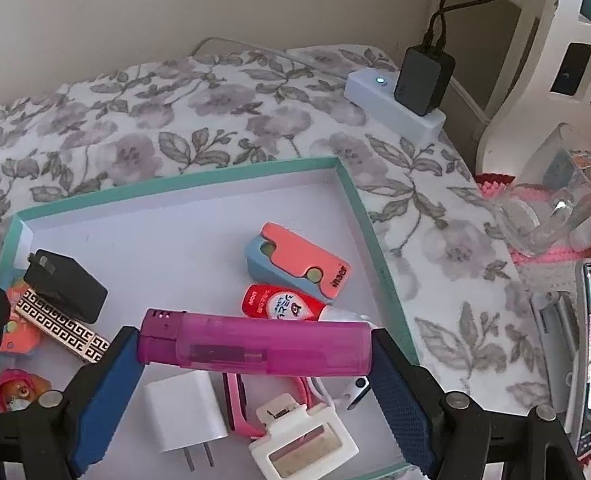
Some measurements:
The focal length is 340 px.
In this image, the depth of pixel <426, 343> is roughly 22 centimeters.
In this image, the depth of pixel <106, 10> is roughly 34 centimeters.
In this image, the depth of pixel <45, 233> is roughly 24 centimeters.
